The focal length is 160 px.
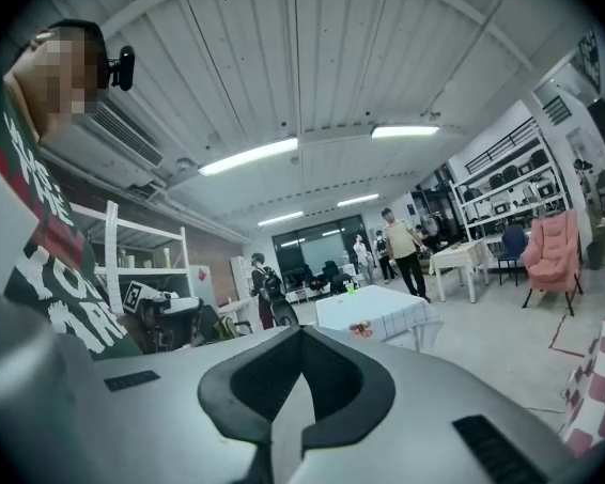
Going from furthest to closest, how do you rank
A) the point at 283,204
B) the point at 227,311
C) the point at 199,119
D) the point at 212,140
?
the point at 283,204 → the point at 227,311 → the point at 212,140 → the point at 199,119

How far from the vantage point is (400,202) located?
5582 millimetres

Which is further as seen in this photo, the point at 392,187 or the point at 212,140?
the point at 392,187

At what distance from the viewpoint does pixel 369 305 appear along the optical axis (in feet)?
3.194

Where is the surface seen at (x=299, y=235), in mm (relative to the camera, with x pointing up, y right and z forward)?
(203, -87, 5110)

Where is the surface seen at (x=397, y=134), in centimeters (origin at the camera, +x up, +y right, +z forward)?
(152.5, 131.5, 182.8)

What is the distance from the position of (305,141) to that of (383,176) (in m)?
2.861

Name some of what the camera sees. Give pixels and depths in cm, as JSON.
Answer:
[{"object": "table", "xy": [378, 308], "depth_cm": 85.3}]

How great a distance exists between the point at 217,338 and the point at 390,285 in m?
4.138

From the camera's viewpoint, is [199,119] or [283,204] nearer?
[199,119]

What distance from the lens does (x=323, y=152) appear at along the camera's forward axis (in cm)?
257.9

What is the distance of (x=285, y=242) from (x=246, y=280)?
1660 millimetres

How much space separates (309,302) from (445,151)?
5.718 metres

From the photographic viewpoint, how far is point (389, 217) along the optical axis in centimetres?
256.5

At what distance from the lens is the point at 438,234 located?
534.0 centimetres

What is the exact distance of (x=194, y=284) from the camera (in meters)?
1.875

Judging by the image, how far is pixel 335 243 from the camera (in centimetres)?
501.9

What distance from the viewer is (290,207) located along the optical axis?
4.334 m
